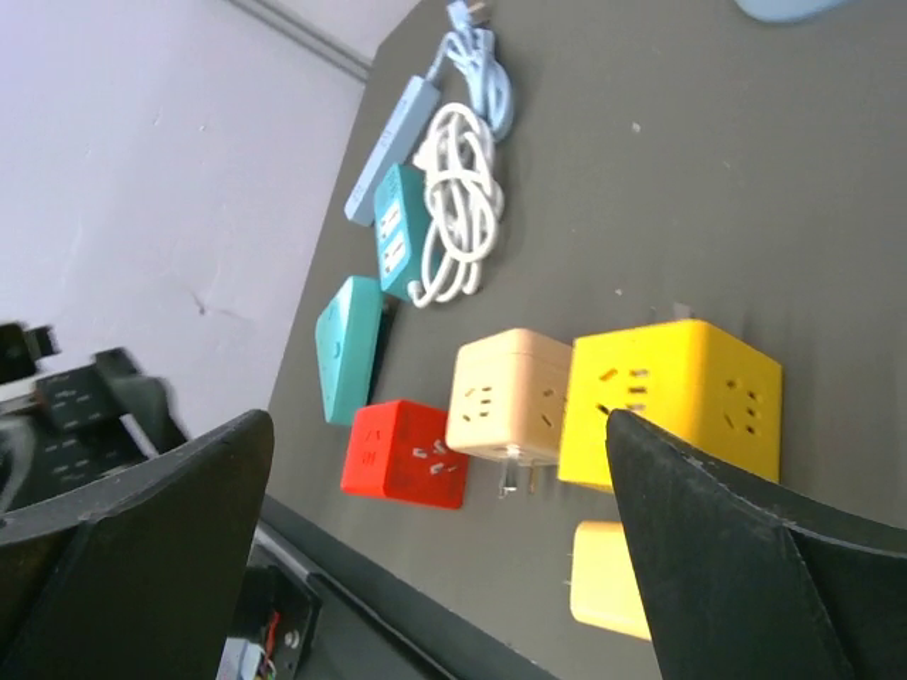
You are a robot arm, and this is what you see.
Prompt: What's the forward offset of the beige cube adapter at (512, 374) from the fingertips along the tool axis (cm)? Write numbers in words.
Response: eight centimetres

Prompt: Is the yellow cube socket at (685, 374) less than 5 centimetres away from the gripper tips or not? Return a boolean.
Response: false

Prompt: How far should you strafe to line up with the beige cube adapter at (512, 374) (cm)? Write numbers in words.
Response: right: three centimetres

